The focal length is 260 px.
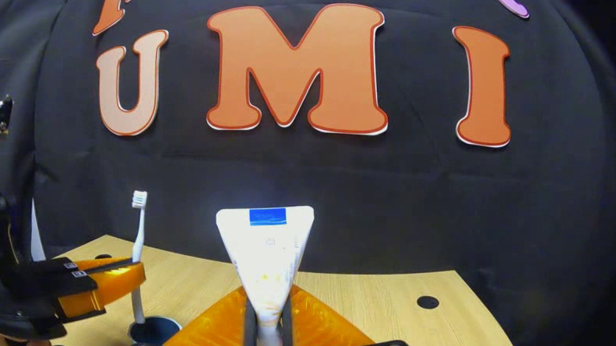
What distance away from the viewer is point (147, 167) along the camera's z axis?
58.0 cm

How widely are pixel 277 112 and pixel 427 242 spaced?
46.0cm

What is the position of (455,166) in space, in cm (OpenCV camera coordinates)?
(30.5, -1.8, 45.1)

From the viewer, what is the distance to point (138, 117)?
556 mm

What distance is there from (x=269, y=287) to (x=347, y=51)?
0.47 meters

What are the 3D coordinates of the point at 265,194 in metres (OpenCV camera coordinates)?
(-0.092, 0.054, 0.533)

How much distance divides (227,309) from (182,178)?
545 mm

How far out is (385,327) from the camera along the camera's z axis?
1.346ft

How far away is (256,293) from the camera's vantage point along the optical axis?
10.9 centimetres

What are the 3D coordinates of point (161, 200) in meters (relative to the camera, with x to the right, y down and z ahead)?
(-0.396, 0.087, 0.595)

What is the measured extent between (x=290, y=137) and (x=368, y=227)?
27.0cm

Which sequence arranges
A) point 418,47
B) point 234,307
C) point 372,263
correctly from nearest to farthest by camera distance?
point 234,307, point 418,47, point 372,263

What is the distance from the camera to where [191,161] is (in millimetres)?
551

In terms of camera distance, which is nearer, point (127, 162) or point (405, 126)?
point (405, 126)

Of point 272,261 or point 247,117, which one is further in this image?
point 247,117

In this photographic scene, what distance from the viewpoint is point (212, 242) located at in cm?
60.1

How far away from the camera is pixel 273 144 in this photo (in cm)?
50.5

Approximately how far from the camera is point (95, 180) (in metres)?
0.62

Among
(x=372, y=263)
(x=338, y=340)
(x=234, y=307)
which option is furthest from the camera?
(x=372, y=263)

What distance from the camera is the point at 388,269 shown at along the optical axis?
54.3 centimetres

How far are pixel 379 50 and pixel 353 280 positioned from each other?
1.907 feet

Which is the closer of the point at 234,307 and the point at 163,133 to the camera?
the point at 234,307

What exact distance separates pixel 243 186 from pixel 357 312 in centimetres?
40.8
